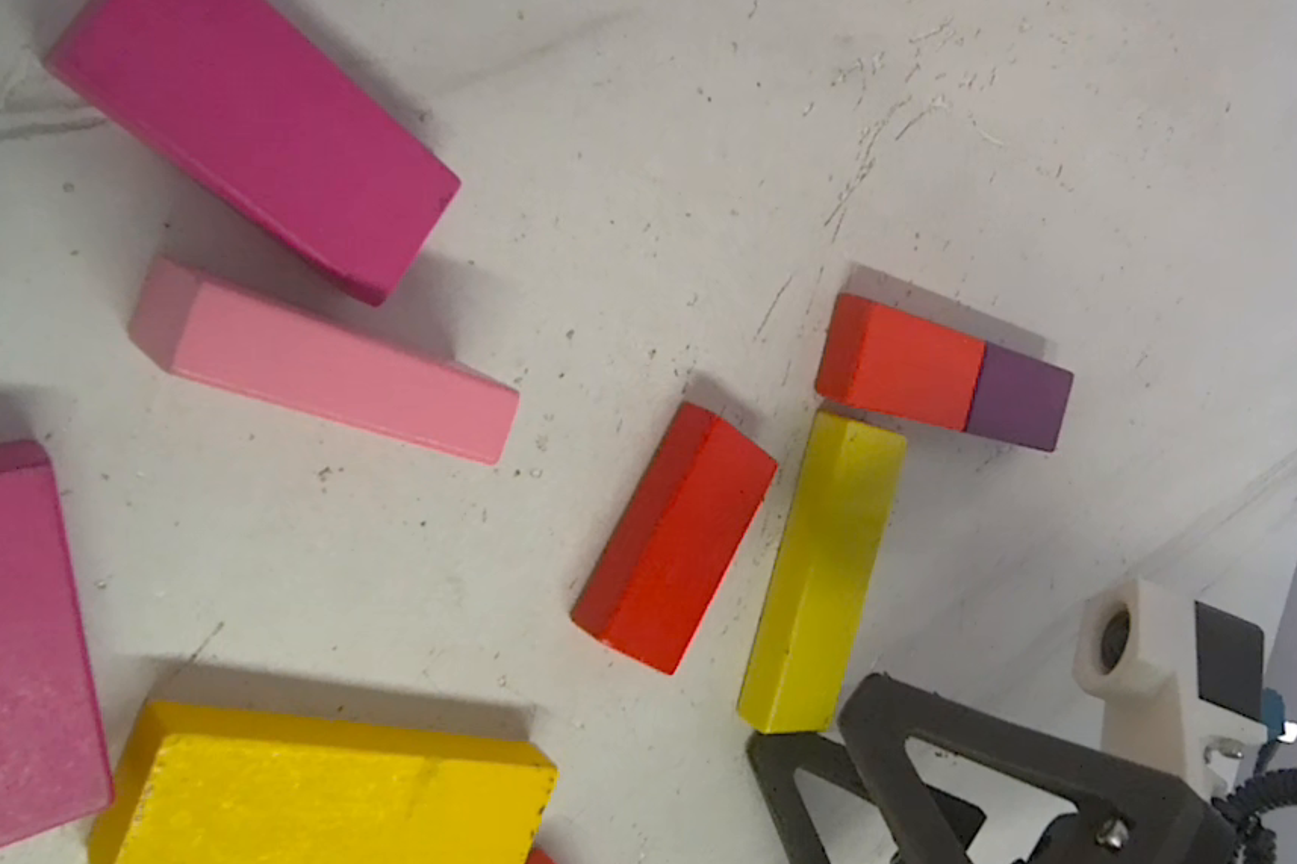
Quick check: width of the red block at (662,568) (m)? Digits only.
0.031

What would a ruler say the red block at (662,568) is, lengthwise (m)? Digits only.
0.059

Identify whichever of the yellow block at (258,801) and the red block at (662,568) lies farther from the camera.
red block

